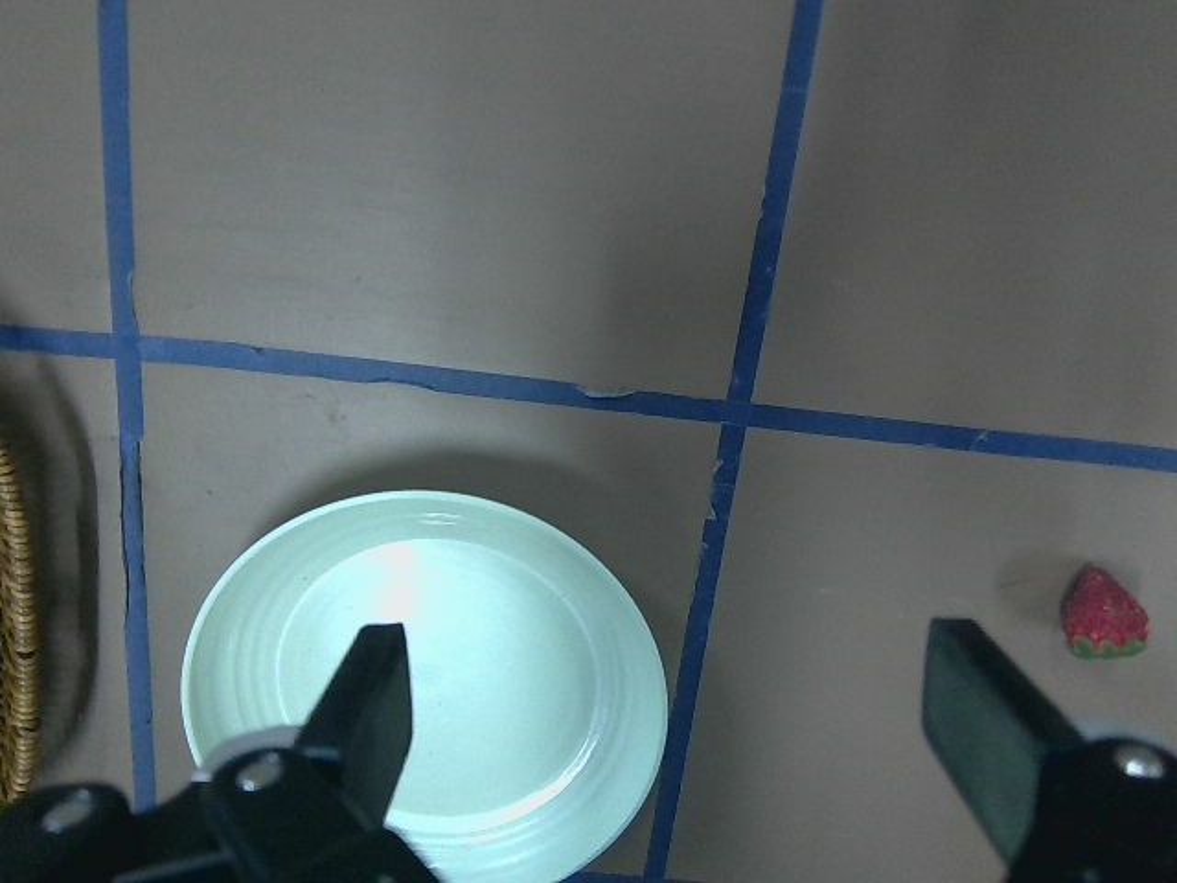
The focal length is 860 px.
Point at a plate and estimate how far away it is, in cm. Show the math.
Pixel: (537, 679)
Edges: (224, 572), (653, 777)
Apparent span = sqrt((653 - 224)^2 + (777 - 572)^2) = 475 px
Actual span ≈ 19.0 cm
Depth = focal length * actual span / apparent span = 860 * 19.0 / 475 = 34.4 cm
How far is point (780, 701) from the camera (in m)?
0.38
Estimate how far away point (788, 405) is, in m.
0.34
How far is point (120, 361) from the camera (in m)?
0.33
